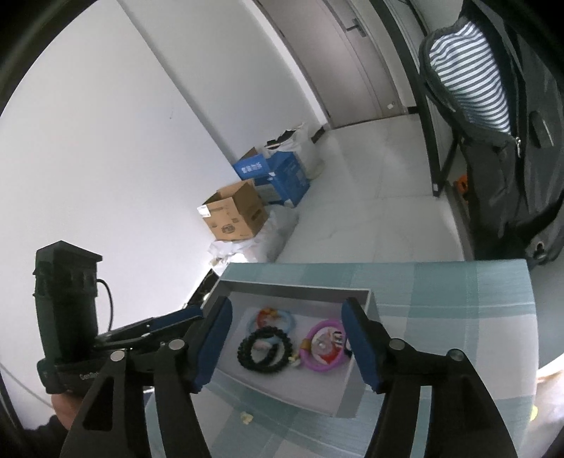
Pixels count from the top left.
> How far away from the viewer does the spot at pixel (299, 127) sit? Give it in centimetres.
132.2
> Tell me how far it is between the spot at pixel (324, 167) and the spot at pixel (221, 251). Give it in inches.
38.1
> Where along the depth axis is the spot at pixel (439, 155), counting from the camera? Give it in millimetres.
676
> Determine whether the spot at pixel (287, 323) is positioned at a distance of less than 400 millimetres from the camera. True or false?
true
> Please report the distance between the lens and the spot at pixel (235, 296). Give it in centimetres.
26.2
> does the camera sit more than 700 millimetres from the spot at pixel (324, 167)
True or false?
true
